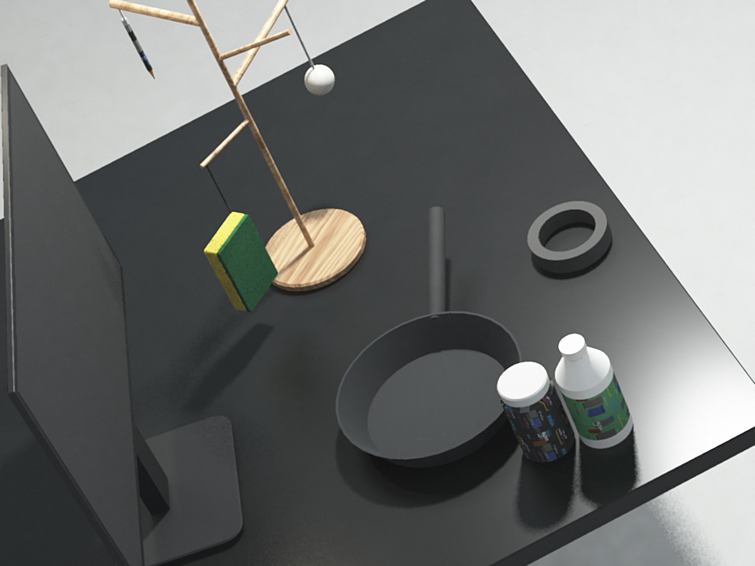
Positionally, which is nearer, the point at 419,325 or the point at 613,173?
the point at 419,325

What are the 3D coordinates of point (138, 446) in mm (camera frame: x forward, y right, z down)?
(3101, -291, 200)

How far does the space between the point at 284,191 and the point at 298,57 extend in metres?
1.62

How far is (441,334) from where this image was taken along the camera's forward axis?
318.8cm

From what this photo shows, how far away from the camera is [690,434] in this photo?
9.717ft

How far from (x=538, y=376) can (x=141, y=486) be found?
1.723 ft

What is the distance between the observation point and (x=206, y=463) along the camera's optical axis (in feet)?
10.45

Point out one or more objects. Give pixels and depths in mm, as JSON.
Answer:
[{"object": "pan", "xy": [428, 379], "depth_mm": 3166}, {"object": "pencil", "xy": [137, 46], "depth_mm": 3255}]

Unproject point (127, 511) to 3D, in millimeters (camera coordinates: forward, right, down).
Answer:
(2909, -286, 261)

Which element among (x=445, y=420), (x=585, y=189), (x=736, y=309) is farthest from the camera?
(x=736, y=309)

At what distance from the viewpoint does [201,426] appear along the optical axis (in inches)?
127.35

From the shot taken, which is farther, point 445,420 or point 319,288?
point 319,288

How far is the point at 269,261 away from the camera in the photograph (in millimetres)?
3290

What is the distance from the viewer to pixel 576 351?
114.44 inches

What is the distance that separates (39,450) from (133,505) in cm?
41.1

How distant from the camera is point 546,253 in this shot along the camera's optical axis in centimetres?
322.5

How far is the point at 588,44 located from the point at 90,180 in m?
1.28

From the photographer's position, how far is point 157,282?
348.1 centimetres
